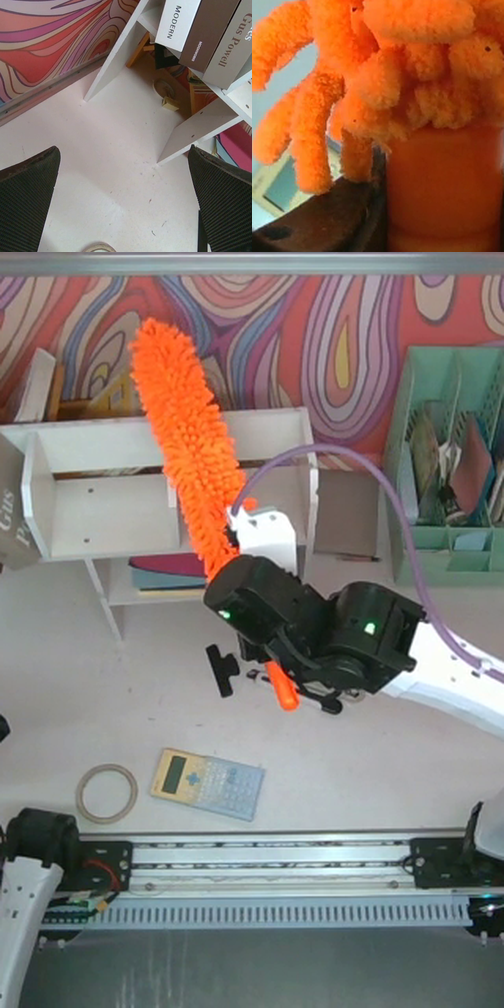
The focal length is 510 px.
- depth check: point (256,117) vs point (494,123), which is farther
(A) point (494,123) (B) point (256,117)
- (B)
- depth check: point (366,88) vs point (257,121), which is farther
(A) point (257,121) (B) point (366,88)
- (A)
- What distance separates point (400,150) from the camera?
(A) 9.4 centimeters (B) 6.1 centimeters
- (A)
- Is the camera more than 19 centimeters away from point (396,88)?
(A) No (B) Yes
- (A)
- What's the camera's distance to point (371,243)?
(A) 13.7 centimeters (B) 8.4 centimeters
- (B)
- Give the 3D distance separating point (366,88) and point (494,123).
(A) 5.9 centimeters (B) 2.5 centimeters (C) 3.8 centimeters
- (B)
- If I drew a straight line from point (371,243) to point (256,117), how long would it be?
(A) 41.5 centimeters (B) 21.1 centimeters
- (A)
